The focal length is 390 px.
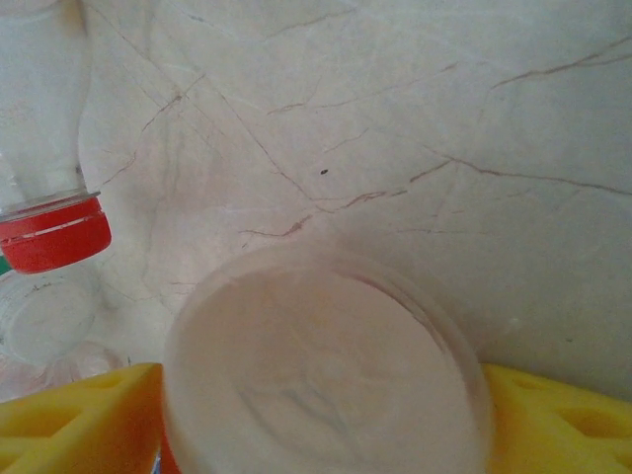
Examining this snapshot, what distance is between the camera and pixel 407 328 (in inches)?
3.36

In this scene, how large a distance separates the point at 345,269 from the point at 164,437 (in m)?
0.056

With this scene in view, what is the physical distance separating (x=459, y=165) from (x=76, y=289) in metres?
0.179

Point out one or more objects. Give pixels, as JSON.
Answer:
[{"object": "red-capped clear bottle", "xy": [45, 148]}]

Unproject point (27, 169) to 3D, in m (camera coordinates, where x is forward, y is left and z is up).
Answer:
(0.112, 0.083, 0.020)

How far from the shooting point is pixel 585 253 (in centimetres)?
6.9

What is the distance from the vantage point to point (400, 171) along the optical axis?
0.084m

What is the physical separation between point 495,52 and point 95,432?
0.306 feet

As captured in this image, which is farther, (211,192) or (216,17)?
(211,192)

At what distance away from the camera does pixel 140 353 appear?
0.644ft

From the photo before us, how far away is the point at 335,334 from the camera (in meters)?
0.087

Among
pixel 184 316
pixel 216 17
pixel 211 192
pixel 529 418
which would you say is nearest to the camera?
pixel 529 418

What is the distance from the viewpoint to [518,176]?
7.1 cm

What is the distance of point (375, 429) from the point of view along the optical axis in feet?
0.250

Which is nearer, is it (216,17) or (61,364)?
(216,17)

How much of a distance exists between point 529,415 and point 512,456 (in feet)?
0.039

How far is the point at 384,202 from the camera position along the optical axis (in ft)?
0.292

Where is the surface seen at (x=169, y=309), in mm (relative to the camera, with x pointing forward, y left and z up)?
(164, 60, -30)
